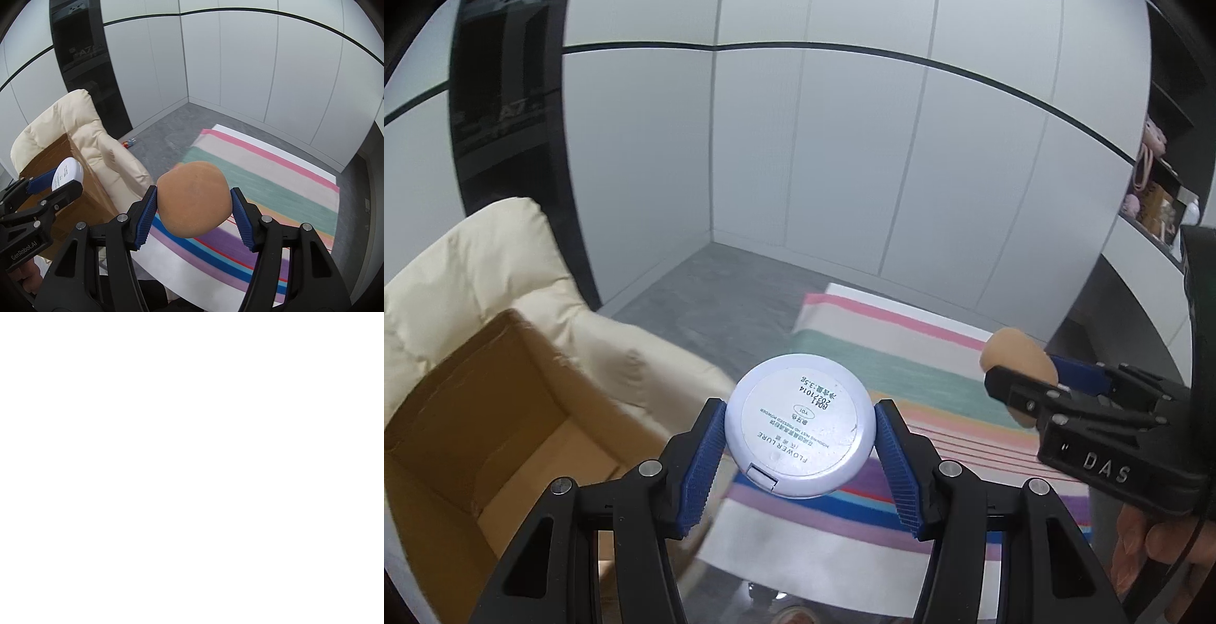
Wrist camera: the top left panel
will need to grip the round tan makeup puff at column 193, row 198, how wide is it
Answer in a sentence.

The breadth of the round tan makeup puff at column 193, row 198 is about 59 millimetres.

In this picture, how far from the camera is the round tan makeup puff at column 193, row 198? Answer in a sentence.

The scene depth at the round tan makeup puff at column 193, row 198 is 108 millimetres.

Can you see whether the striped rug at column 264, row 182 or the compact at column 67, row 176 is farther from the camera? Answer in a sentence.

Of the striped rug at column 264, row 182 and the compact at column 67, row 176, the camera is farther from the striped rug.

